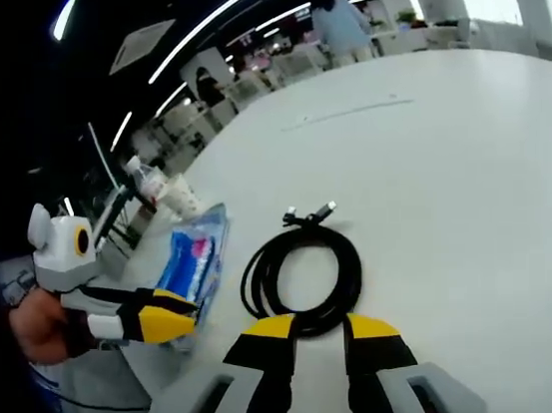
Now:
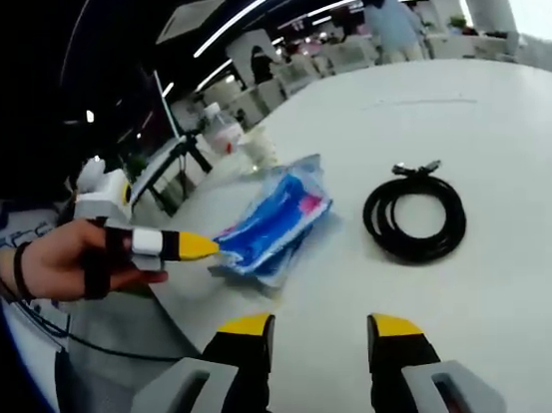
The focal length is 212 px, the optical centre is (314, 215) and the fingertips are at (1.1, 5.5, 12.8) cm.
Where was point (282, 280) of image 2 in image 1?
[193, 342]
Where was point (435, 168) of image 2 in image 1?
[328, 213]
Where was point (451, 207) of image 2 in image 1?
[343, 267]
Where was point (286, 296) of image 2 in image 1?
[200, 357]
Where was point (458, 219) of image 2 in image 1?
[352, 280]
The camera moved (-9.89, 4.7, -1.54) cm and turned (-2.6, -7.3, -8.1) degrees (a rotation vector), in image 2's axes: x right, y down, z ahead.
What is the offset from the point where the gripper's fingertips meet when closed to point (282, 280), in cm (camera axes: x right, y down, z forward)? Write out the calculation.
Same point in image 1: (193, 342)
Lens distortion: too large to triangulate
Estimated depth ≈ 21.7 cm
Right of the camera ≈ -3.4 cm
Down from the camera ≈ 7.0 cm
From the fingertips = (right, down, depth) - fingertips = (-3.4, 7.0, 21.7) - (1.1, 5.5, 12.8) = (-4.5, 1.5, 8.9) cm
Is that point where the fingertips would close? no
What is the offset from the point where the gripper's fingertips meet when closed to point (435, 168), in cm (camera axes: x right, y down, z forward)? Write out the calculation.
Same point in image 1: (328, 213)
Lens distortion: too large to triangulate
Estimated depth ≈ 20.8 cm
Right of the camera ≈ 13.7 cm
Down from the camera ≈ -5.4 cm
From the fingertips = (right, down, depth) - fingertips = (13.7, -5.4, 20.8) - (1.1, 5.5, 12.8) = (12.6, -10.9, 8.0) cm
Is that point where the fingertips would close? no
